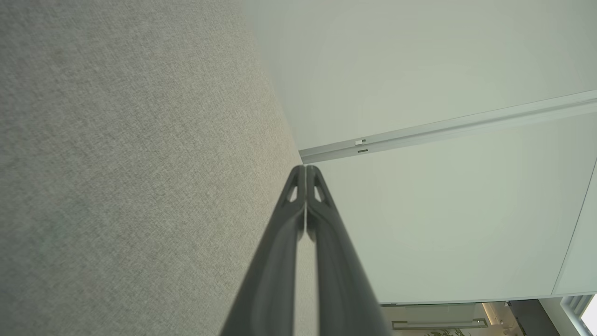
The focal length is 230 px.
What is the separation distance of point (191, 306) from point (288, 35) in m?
0.683

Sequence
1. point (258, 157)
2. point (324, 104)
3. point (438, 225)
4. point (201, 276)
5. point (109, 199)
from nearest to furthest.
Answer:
point (109, 199)
point (201, 276)
point (258, 157)
point (324, 104)
point (438, 225)

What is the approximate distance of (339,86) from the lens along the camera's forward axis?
0.707m

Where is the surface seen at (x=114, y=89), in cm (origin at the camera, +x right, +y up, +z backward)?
(-12.2, 4.7, -14.6)

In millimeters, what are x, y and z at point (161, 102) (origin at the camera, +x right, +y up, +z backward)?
(-108, 46, -177)

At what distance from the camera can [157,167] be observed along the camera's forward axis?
0.543 ft

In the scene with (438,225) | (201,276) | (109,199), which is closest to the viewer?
(109,199)

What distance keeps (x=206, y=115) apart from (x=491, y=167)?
93.2 centimetres

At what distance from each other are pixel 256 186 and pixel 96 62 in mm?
189

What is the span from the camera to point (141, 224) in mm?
149

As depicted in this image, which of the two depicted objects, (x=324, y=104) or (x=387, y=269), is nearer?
(x=324, y=104)

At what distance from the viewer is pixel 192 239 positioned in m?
0.184

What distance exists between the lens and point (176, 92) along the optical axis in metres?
0.192

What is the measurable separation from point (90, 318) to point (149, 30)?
7.95 inches

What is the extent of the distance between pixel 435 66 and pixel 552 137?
457 mm

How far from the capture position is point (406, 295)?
46.67 inches

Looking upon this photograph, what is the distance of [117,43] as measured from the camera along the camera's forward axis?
0.152 m

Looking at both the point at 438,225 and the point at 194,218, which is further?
the point at 438,225

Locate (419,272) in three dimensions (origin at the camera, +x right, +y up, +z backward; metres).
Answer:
(0.586, -0.550, -1.084)

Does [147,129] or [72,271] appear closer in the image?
[72,271]

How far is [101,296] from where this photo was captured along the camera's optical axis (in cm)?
12.4

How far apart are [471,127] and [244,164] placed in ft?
2.487

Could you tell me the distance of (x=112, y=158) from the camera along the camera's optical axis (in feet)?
0.456
